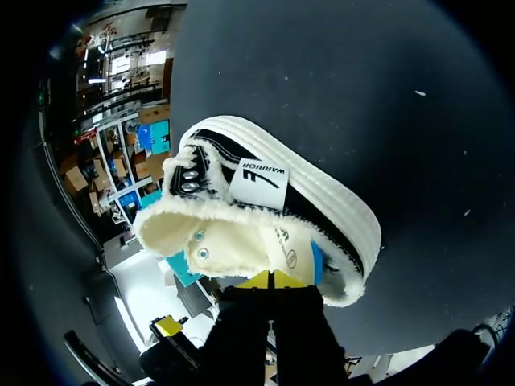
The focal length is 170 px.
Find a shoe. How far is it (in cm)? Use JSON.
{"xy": [229, 236], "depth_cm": 14.7}
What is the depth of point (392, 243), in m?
0.10
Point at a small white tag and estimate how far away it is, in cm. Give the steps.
Position in the image: (260, 182)
Opposite edges: (233, 177), (285, 188)
Size in the image = sqrt((285 - 233)^2 + (188 - 177)^2) = 53 px
True size: about 3.4 cm
Depth = focal length * true size / size in the image = 170 * 3.4 / 53 = 10.9 cm
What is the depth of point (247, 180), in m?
0.10
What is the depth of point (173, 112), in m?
0.34
